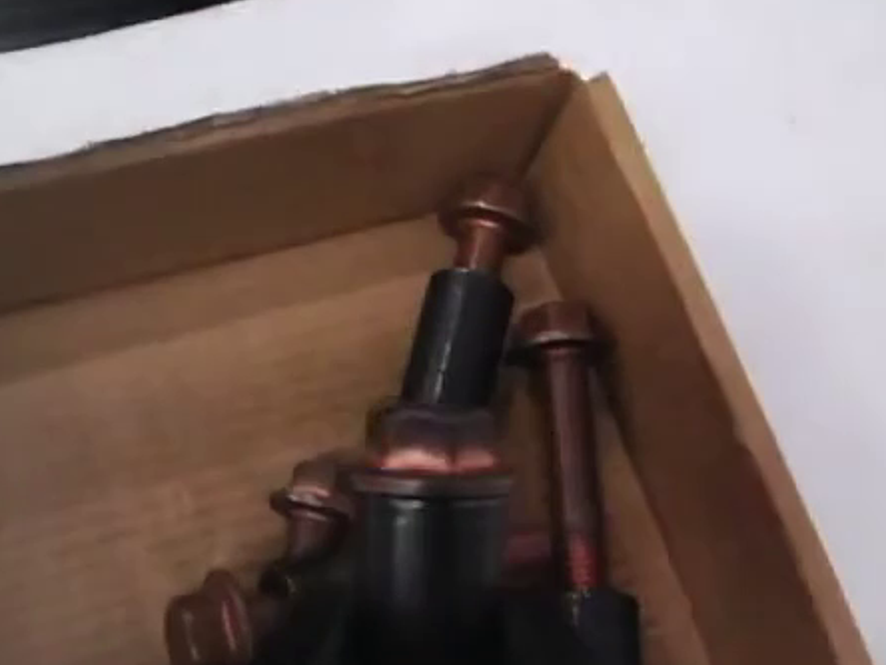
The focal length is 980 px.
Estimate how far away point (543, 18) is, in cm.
23.9
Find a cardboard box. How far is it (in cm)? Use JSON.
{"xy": [56, 370], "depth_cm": 19.8}
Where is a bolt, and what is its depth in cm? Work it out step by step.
Pixel: (557, 344)
Edge pixels: (555, 302), (560, 560)
Apparent size = √((560 − 555)² + (560 − 302)²) = 258 px
Actual size ≈ 5.2 cm
Depth = focal length × actual size / apparent size = 980 × 5.2 / 258 = 19.8 cm
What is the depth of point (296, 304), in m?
0.208
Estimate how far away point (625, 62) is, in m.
0.238
